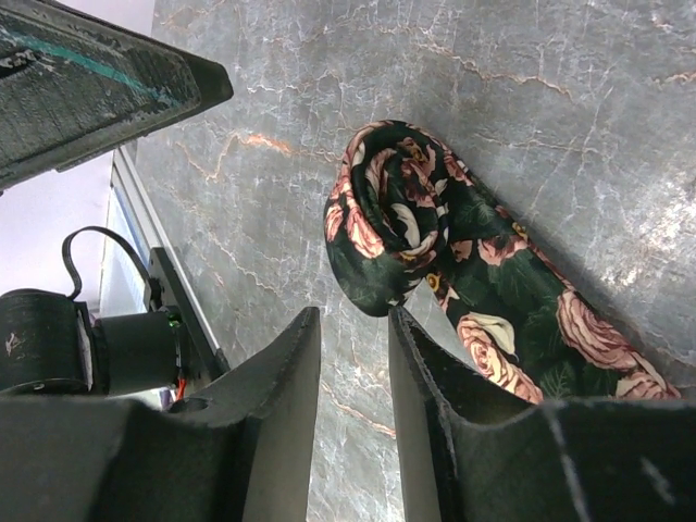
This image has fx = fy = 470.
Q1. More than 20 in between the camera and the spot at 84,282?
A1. Yes

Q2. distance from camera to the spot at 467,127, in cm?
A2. The camera is 16.2 cm from the spot at 467,127.

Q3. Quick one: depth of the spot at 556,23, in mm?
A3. Somewhere near 135 mm.

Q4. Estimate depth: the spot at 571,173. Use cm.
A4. I'd say 13.4 cm.

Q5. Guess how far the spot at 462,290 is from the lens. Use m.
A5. The depth is 0.155 m.

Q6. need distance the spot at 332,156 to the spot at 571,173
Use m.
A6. Looks like 0.120 m.

